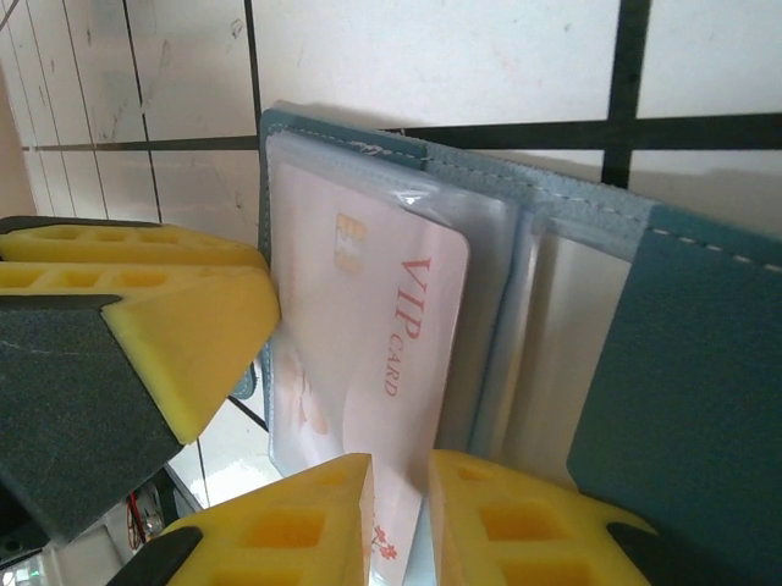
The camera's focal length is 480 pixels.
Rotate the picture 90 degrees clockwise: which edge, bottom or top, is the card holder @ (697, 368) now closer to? bottom
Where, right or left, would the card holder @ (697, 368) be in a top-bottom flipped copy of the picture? right
